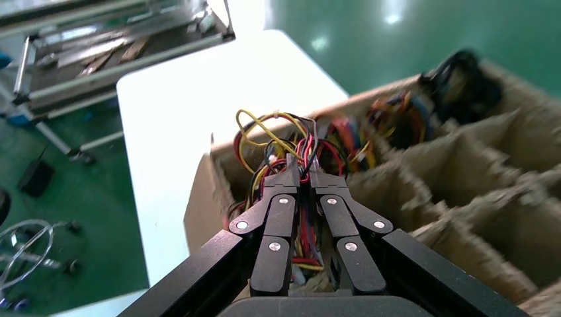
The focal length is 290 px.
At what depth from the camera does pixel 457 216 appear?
274mm

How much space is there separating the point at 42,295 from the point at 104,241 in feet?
1.10

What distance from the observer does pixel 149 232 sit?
0.60 meters

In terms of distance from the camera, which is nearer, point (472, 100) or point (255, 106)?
point (472, 100)

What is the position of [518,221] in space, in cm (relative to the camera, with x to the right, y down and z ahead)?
(25.3, 6.4, 30.6)

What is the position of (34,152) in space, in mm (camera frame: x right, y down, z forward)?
(-1723, -61, 1985)

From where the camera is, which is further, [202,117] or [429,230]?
[202,117]

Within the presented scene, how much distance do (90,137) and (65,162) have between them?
0.743 ft

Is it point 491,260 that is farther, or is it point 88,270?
point 88,270

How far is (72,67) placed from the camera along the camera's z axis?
66.15 inches

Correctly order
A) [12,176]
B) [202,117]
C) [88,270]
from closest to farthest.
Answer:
[202,117]
[88,270]
[12,176]

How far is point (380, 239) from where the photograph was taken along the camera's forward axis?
99mm

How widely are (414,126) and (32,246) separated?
6.372ft

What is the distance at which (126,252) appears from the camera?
4.834ft

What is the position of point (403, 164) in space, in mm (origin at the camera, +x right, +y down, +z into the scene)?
(134, 3, 319)

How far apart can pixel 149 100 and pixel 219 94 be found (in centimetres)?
21.9

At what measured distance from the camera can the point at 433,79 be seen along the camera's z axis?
0.36 metres

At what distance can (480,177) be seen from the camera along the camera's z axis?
0.33 m

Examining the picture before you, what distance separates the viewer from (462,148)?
345 millimetres

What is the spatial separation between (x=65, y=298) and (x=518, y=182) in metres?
1.77

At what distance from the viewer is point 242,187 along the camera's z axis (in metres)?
0.36

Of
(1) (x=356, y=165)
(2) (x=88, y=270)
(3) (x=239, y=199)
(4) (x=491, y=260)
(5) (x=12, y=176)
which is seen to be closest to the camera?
(4) (x=491, y=260)

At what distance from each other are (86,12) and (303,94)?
1.15 metres
